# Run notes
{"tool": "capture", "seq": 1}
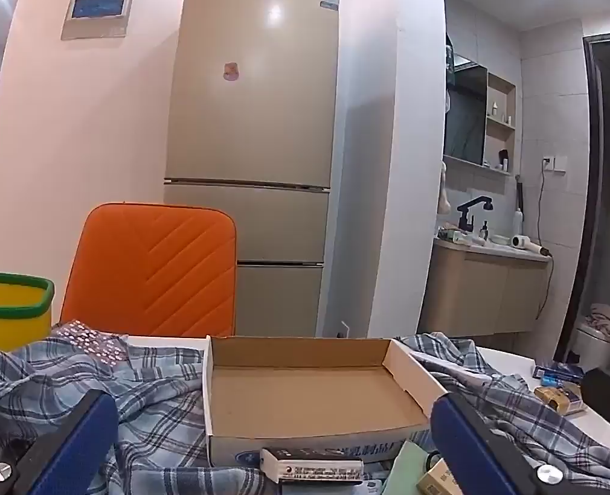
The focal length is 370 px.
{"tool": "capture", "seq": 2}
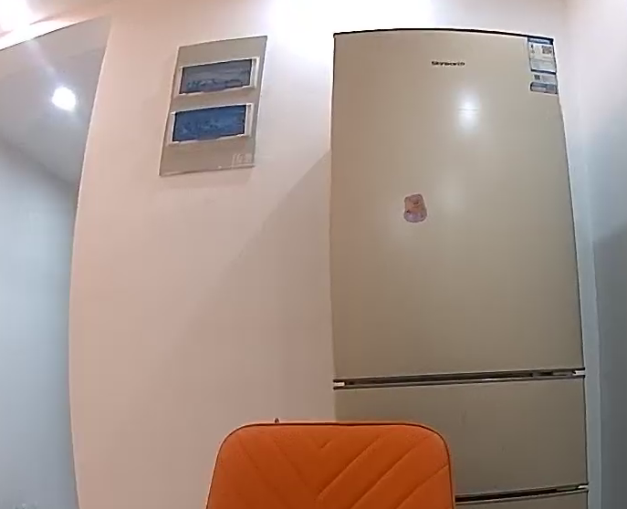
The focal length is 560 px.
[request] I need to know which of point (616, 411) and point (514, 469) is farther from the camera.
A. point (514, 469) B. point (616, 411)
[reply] B. point (616, 411)
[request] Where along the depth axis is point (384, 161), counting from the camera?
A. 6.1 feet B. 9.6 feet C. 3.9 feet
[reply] C. 3.9 feet
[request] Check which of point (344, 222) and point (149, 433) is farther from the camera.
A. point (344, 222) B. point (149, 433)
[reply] B. point (149, 433)
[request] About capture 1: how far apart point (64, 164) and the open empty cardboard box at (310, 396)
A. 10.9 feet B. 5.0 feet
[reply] B. 5.0 feet
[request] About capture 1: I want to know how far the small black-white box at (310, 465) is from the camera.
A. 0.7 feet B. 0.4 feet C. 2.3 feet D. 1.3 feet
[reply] A. 0.7 feet
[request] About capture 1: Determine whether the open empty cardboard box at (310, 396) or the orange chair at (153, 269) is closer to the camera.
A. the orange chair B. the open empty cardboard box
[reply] B. the open empty cardboard box
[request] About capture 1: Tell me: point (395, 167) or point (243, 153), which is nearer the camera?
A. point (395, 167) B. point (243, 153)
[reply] B. point (243, 153)
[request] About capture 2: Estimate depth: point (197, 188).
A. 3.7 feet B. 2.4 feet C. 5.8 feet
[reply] C. 5.8 feet
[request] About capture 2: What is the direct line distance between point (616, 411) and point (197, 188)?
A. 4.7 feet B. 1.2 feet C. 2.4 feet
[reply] A. 4.7 feet
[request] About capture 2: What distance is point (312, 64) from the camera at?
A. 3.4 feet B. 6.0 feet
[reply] B. 6.0 feet
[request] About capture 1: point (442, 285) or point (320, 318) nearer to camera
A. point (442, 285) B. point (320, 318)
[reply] A. point (442, 285)
